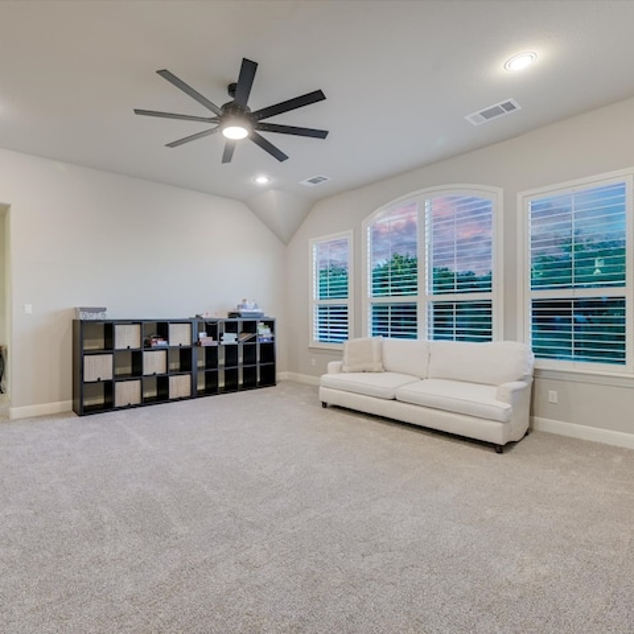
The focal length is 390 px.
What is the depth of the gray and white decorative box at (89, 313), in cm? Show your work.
Endpoints: (74, 313), (106, 313)
True span ≈ 38.5 cm
Span in pixels = 106 - 74 = 32 px
Depth = focal length × true span / span in pixels = 390 × 38.5 / 32 = 469.2 cm
